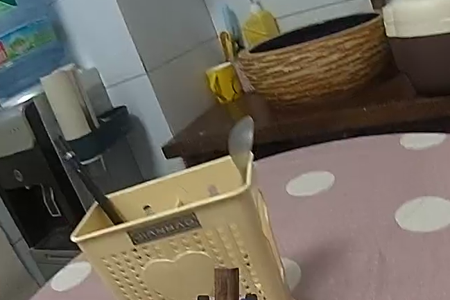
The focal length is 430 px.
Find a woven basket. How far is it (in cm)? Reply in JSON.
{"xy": [334, 57], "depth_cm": 81.2}
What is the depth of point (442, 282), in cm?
33.8
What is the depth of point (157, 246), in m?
0.303
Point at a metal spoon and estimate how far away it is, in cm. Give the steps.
Position in the image: (242, 138)
Edge pixels: (238, 170), (242, 117)
Apparent size = sqrt((242 - 238)^2 + (170 - 117)^2) = 53 px
Physical size ≈ 4.1 cm
Depth = focal length * physical size / apparent size = 430 * 4.1 / 53 = 33.3 cm
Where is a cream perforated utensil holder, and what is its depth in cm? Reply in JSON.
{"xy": [195, 219], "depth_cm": 28.9}
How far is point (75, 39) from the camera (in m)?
1.083
